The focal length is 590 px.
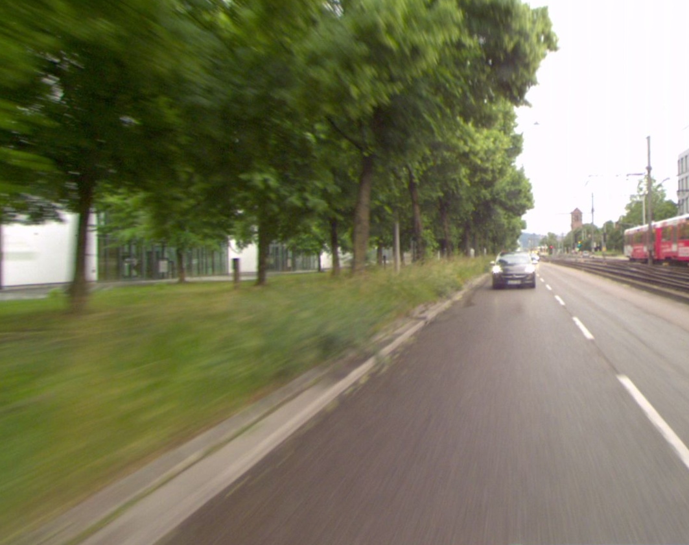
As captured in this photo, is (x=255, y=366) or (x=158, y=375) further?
(x=255, y=366)

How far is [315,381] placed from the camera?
723 centimetres

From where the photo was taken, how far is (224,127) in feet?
46.6

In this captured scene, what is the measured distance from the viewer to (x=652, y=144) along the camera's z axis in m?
43.1

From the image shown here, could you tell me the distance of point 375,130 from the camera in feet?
43.0

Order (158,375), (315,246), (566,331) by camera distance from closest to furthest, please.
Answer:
1. (158,375)
2. (566,331)
3. (315,246)

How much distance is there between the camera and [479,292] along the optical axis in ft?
72.2

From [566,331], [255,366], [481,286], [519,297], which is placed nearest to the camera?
[255,366]

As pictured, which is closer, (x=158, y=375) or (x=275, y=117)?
(x=158, y=375)

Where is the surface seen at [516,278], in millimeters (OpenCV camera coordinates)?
(6520, 241, 21505)

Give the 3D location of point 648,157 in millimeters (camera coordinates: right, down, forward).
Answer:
(24610, -9361, 43259)

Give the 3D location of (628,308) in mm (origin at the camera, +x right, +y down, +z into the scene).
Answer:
(7141, 962, 13695)

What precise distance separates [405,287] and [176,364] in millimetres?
8681

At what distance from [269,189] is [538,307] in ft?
33.9

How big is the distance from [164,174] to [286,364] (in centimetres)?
1160

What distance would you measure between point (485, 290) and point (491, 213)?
21.8m

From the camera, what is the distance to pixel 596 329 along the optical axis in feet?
34.7

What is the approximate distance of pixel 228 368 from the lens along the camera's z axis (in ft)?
21.5

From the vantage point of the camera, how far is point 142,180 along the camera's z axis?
18.4 metres

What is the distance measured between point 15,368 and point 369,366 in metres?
4.03

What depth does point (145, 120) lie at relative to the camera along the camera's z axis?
59.2ft

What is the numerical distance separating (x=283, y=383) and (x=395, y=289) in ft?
22.4

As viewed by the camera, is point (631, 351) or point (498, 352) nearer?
point (631, 351)
